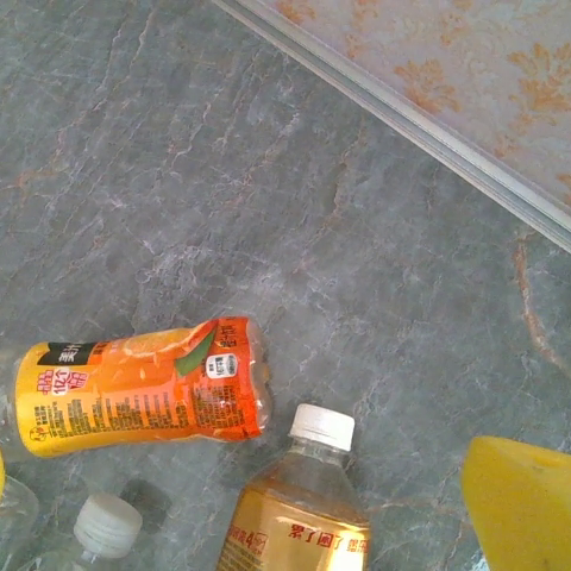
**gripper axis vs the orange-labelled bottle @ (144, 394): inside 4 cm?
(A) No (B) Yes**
A

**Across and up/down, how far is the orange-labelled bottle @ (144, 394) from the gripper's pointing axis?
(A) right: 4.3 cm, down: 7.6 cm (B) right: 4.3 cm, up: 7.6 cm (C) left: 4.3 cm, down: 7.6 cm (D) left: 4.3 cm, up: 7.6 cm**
C

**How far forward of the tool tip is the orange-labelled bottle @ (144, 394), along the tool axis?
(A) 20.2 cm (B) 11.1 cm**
B

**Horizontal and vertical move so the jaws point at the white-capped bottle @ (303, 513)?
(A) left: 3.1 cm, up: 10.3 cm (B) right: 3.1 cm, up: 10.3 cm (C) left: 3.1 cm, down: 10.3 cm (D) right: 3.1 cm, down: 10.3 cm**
D

